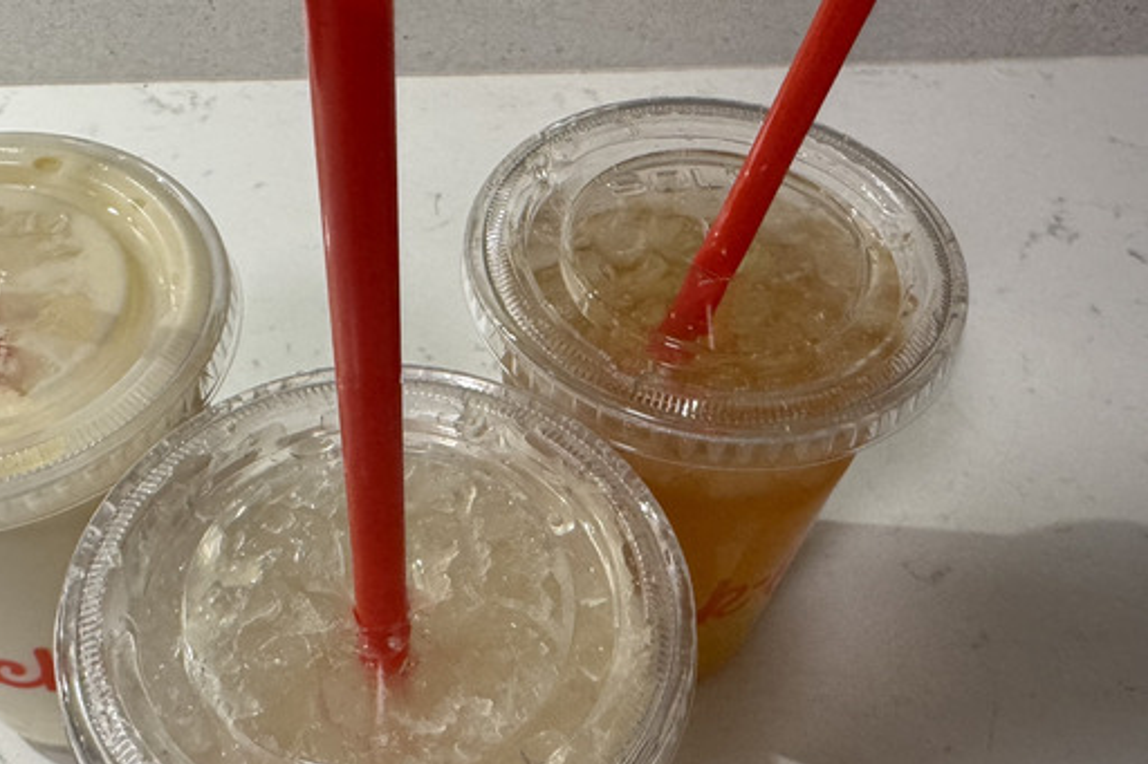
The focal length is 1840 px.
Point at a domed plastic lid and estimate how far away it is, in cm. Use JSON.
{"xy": [297, 697], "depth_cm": 29.8}
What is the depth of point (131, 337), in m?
0.331
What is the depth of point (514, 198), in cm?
36.2
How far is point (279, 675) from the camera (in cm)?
30.0
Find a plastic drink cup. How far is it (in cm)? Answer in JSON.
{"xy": [763, 350], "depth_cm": 34.1}
